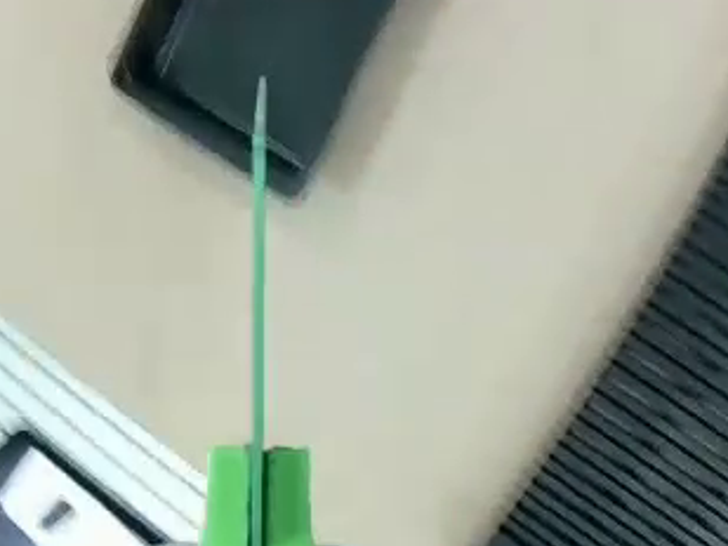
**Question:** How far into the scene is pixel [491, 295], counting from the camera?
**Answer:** The camera is separated from pixel [491, 295] by 0.420 m.

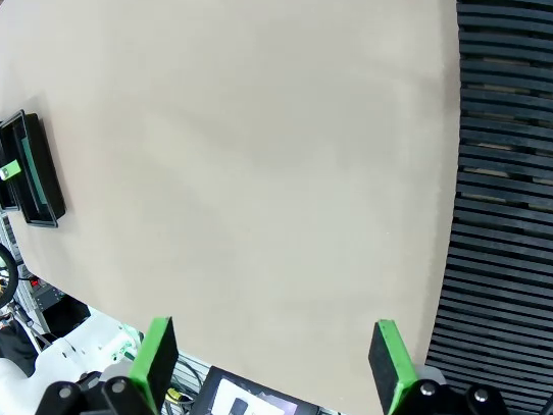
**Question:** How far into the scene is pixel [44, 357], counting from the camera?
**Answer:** The camera is separated from pixel [44, 357] by 0.699 m.

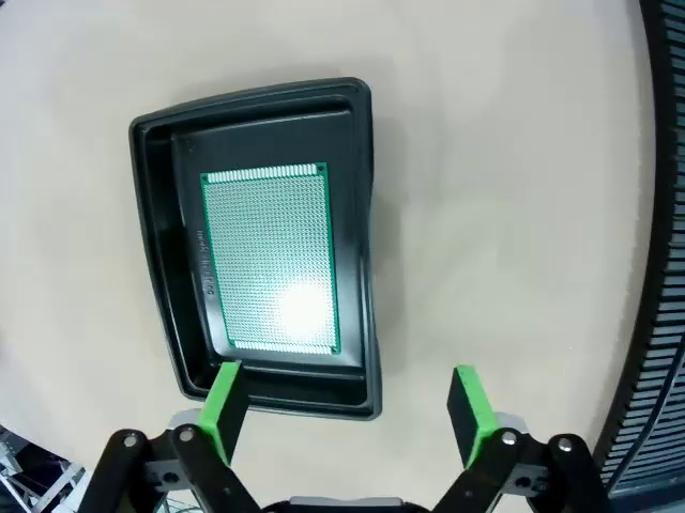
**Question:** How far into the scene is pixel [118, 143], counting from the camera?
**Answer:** The camera is separated from pixel [118, 143] by 0.226 m.

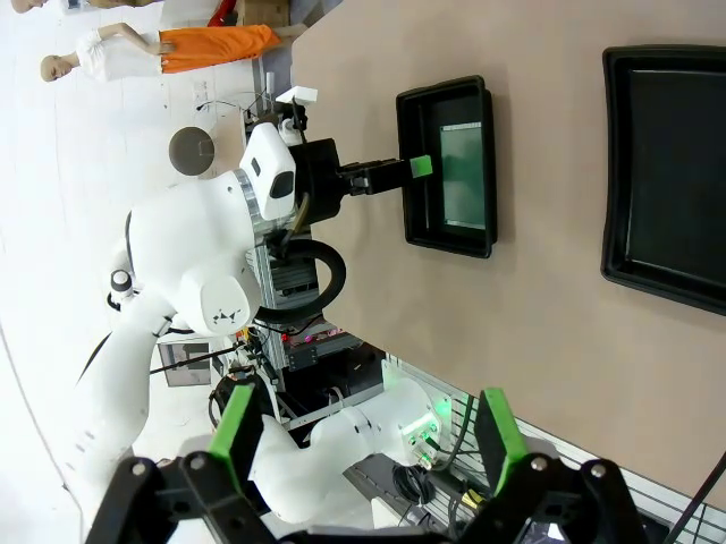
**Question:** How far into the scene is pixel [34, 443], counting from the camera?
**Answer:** The camera is separated from pixel [34, 443] by 2.408 m.

